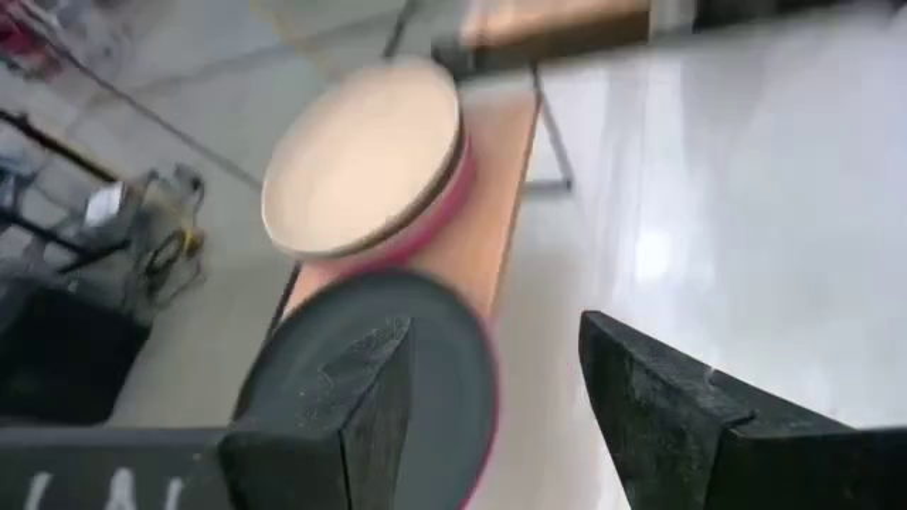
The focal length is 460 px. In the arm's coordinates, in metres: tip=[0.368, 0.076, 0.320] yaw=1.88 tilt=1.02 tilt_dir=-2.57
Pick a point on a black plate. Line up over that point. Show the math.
Black plate: at (455, 370)
Spot straight below the gripper: (636, 506)
Offset right in the picture ≈ -0.086 m
Offset up in the picture ≈ 0.067 m
Picture right, in the arm's axes = (cos(yaw), sin(yaw)) = (cos(1.88), sin(1.88)) = (-0.304, 0.953)
Picture up, in the arm's axes = (-sin(yaw), cos(yaw)) = (-0.953, -0.304)
Move = offset right * picture right + offset up * picture up = -0.086 * (-0.304, 0.953) + 0.067 * (-0.953, -0.304) = (-0.038, -0.102) m
New position = tip + move = (0.368, 0.076) + (-0.038, -0.102) = (0.330, -0.026) m
Distance to move = sqrt((-0.038)^2 + (-0.102)^2) = 0.109 m
Lined up to begin with (within 0.02 m)? 0.109 >= 0.02, so no
